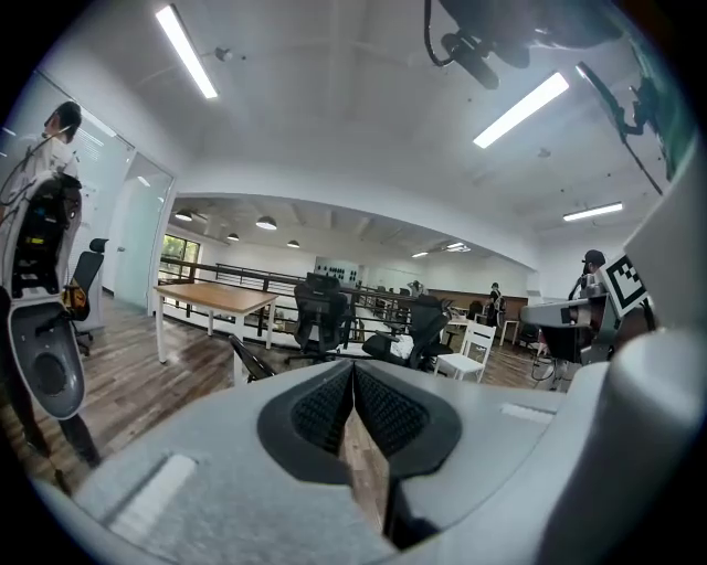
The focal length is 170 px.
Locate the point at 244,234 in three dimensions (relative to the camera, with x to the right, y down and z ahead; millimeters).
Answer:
(-4869, -2010, 6754)

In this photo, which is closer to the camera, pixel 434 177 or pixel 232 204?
pixel 434 177

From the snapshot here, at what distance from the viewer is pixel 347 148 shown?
2334mm

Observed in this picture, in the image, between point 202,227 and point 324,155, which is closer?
point 324,155

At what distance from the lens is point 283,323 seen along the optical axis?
253.6cm

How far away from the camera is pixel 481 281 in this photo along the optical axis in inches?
196.86

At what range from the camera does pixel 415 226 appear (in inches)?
100.29

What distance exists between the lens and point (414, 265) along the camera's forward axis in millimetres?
6903

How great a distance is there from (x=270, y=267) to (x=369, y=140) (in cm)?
636.4

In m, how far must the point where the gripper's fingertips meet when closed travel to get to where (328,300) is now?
1.446

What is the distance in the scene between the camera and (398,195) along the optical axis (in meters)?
2.448

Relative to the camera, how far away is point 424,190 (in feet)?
8.249

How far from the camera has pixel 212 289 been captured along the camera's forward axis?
1537 mm

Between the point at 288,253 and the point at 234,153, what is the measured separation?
5.179 meters

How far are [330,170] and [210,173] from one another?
2.110 meters

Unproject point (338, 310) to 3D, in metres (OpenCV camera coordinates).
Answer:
(-0.124, 0.309, 1.577)

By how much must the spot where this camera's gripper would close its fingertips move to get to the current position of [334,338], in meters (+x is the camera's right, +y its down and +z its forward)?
(-0.188, 0.566, 1.557)

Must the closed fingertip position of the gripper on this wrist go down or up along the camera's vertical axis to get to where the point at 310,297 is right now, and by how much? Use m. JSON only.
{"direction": "down", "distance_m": 0.125}

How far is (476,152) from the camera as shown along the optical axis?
85.32 inches

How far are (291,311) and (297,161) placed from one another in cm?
237.5

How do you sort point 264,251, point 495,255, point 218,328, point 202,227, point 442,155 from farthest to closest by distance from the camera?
1. point 264,251
2. point 202,227
3. point 495,255
4. point 442,155
5. point 218,328

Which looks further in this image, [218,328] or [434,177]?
[434,177]

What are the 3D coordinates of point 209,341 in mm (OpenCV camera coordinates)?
(-1904, 848, 1763)

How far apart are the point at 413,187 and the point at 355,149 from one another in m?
1.151

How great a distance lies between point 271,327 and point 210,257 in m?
7.372

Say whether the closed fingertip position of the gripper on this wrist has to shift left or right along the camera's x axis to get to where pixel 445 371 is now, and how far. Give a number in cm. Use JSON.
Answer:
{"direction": "right", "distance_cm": 129.2}

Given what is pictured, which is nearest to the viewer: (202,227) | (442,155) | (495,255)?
(442,155)
